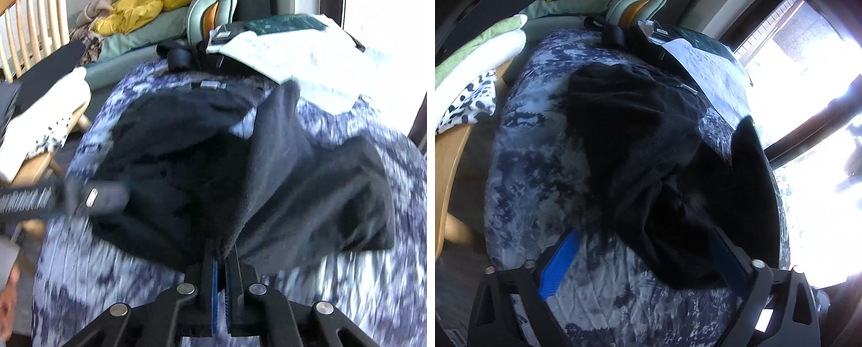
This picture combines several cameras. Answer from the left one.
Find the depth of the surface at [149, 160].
approximately 18.7cm
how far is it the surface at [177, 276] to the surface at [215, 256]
approximately 7.1cm
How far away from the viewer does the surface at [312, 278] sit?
approximately 13.4cm
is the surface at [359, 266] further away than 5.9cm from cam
yes
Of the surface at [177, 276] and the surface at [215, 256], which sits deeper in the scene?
the surface at [177, 276]
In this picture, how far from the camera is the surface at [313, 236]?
approximately 14.2cm
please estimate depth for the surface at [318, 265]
approximately 13.8cm
